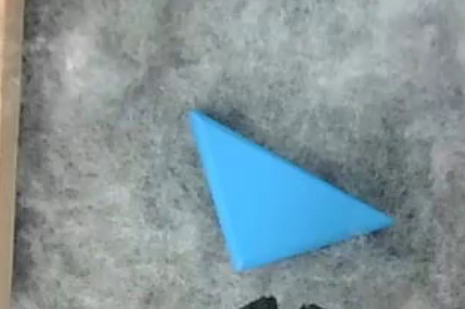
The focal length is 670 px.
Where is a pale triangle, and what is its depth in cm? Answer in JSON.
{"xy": [278, 208], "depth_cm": 13.6}
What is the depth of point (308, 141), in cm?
14.3
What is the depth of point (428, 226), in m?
0.15
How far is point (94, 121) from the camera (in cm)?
14.0
